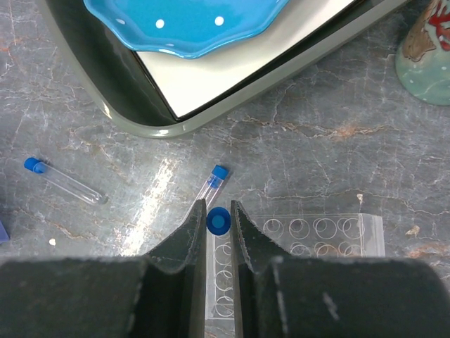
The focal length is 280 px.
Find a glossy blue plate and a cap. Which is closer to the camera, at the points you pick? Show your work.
Glossy blue plate: at (183, 28), depth: about 21.4 cm
Cap: at (218, 218), depth: about 14.7 cm
Compare the depths: 14.7 < 21.4
Closer to the camera: cap
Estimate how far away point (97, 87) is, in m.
0.204
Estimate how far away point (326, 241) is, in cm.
22.7
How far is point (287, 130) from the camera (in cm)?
24.2
